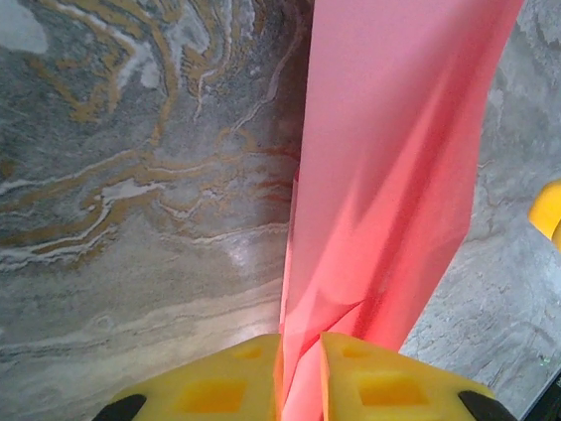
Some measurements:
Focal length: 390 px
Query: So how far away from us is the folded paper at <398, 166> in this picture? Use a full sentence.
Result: The z-distance from the camera to the folded paper at <398, 166> is 4.7 inches.
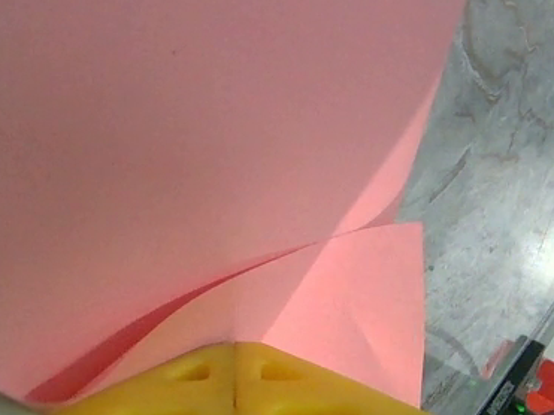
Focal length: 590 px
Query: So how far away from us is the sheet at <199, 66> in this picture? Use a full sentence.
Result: The z-distance from the camera to the sheet at <199, 66> is 2.6 inches.
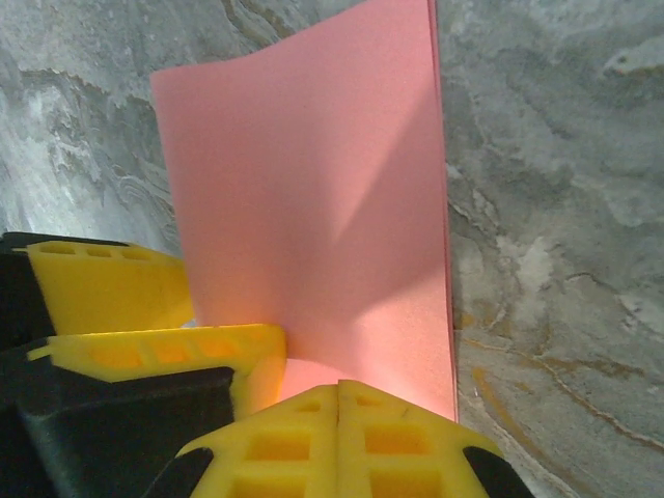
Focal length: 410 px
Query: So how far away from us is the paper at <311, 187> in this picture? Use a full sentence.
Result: The z-distance from the camera to the paper at <311, 187> is 4.2 inches.
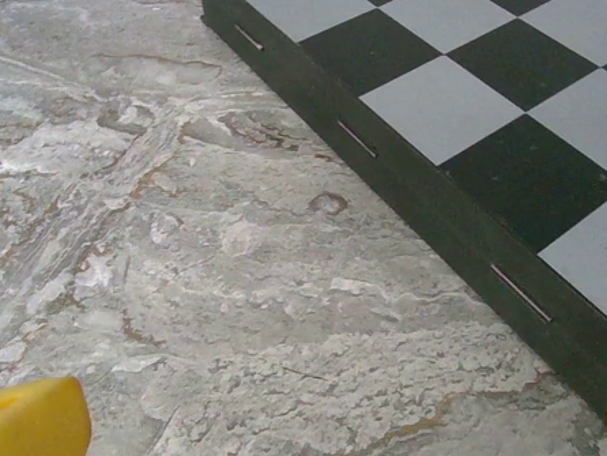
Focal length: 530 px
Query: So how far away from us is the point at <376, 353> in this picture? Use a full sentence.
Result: The z-distance from the camera to the point at <376, 353> is 6.7 inches.
